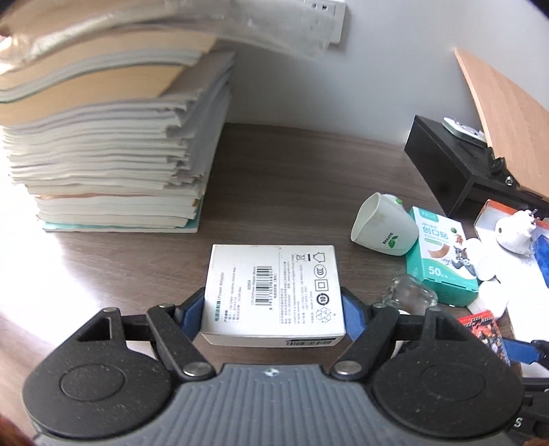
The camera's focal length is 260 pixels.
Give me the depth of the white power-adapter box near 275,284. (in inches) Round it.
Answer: Looks like 5 in.
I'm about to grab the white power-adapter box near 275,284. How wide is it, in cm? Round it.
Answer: Maybe 7 cm.
